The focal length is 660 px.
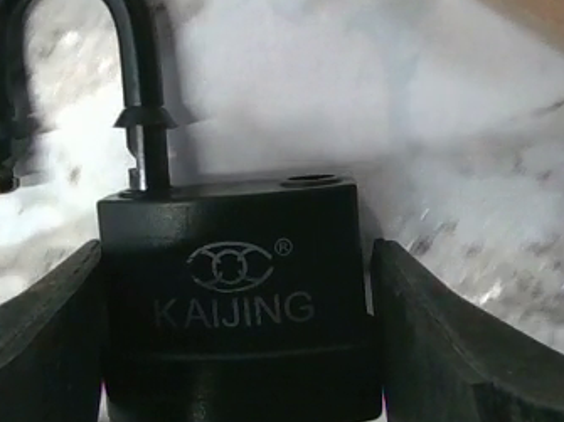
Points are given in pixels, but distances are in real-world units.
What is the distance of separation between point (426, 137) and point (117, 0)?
7.3 cm

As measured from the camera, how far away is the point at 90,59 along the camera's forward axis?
14.5cm

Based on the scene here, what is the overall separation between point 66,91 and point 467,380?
0.110 metres

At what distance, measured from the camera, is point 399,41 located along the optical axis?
14.2cm

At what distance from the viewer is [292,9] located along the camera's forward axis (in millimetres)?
141

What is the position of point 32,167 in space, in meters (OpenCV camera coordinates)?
(-0.057, -0.010, 0.151)

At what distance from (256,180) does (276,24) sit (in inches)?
1.38

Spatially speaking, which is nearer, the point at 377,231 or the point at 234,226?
the point at 234,226

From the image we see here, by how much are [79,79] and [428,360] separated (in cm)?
9.9

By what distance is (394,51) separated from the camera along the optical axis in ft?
0.469

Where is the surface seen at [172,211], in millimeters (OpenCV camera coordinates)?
(-22, 0, 130)

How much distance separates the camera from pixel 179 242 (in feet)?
0.427

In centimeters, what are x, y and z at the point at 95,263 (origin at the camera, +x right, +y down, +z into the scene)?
(-3.5, 1.0, 12.5)

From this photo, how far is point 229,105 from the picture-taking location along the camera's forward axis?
147 mm

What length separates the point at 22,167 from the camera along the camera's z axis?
0.496ft

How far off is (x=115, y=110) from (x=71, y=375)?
6.4 cm

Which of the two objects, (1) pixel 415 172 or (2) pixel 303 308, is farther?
(1) pixel 415 172

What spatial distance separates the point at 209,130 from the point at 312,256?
39 millimetres

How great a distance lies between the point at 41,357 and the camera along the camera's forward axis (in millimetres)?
93

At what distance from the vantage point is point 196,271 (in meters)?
0.129
